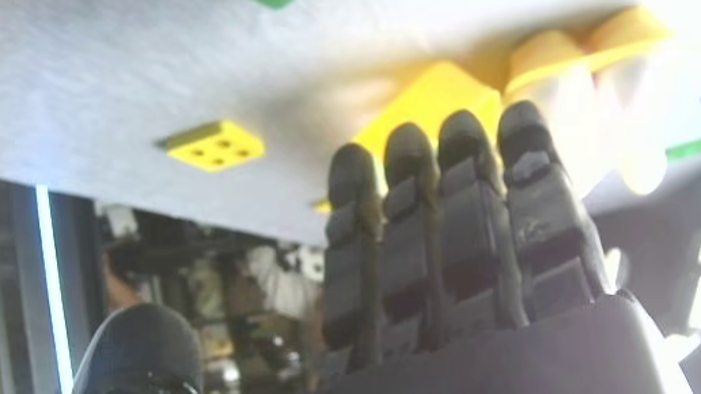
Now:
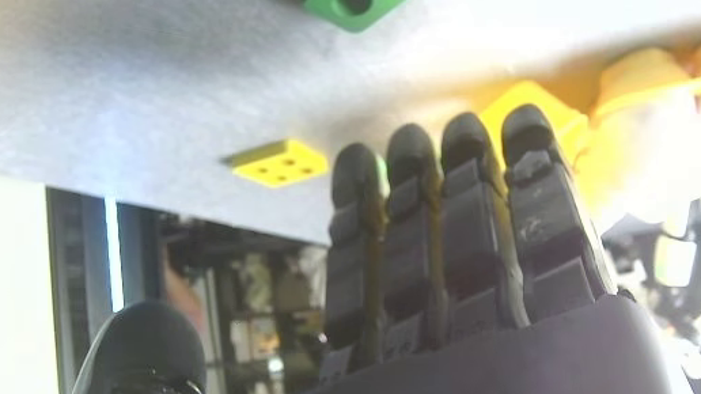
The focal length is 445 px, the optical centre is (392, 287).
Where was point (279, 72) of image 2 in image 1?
[207, 50]
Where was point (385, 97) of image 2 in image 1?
[313, 76]
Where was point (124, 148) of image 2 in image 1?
[54, 131]
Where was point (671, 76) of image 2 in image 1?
[570, 54]
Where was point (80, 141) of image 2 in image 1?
[9, 124]
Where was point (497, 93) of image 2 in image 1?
[418, 72]
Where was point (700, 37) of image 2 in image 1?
[593, 20]
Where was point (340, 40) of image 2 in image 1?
[263, 17]
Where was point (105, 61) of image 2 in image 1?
[32, 37]
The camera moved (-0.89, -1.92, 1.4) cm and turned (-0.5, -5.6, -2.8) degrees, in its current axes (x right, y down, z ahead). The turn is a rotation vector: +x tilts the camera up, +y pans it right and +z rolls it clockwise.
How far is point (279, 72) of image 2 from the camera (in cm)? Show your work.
Match in image 1: (207, 50)
Lens distortion: small
Corrected for the turn = (207, 50) rotated by (0.5, 5.6, 2.8) degrees = (267, 46)
Disparity in y = 46 - 72 = -26 px
Pixels from centre = 46 - 287 = -241 px
Depth = (focal length * move down - pixels from centre * move ahead) / disparity = (445 * (-1.92) - (-241) * 1.4) / (-26) = (-854.4 - (-337.4)) / (-26) = -517 / (-26) = 19.9 cm
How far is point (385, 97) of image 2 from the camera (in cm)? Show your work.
Match in image 1: (313, 76)
Lens distortion: small
Corrected for the turn = (313, 76) rotated by (0.5, 5.6, 2.8) degrees = (367, 71)
Disparity in y = 71 - 97 = -26 px
Pixels from centre = 71 - 287 = -216 px
Depth = (focal length * move down - pixels from centre * move ahead) / disparity = (445 * (-1.92) - (-216) * 1.4) / (-26) = (-854.4 - (-302.4)) / (-26) = -552 / (-26) = 21.2 cm
